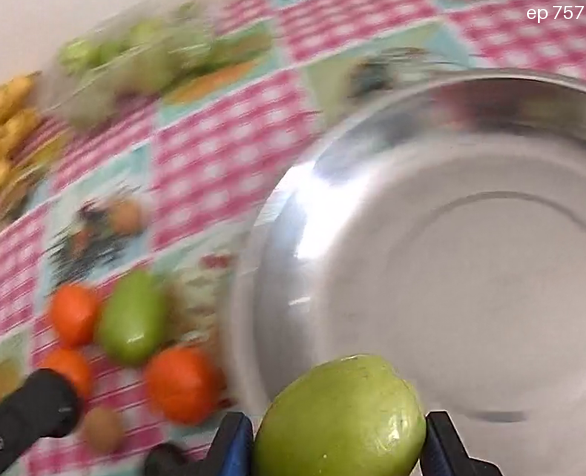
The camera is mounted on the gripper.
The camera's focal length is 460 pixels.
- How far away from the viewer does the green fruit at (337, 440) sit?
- Roughly 9.4 cm
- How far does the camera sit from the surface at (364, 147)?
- Roughly 23.5 cm
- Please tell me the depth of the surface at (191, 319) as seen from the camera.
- Roughly 24.7 cm
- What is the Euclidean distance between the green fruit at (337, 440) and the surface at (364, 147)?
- Roughly 17.1 cm
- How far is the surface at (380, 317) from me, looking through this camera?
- Roughly 20.3 cm
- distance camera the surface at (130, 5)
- Roughly 45.3 cm
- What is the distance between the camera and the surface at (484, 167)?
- Roughly 22.4 cm
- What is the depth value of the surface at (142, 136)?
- Roughly 37.5 cm
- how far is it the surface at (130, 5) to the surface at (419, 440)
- Roughly 52.6 cm
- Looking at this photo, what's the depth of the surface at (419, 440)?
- Roughly 9.8 cm
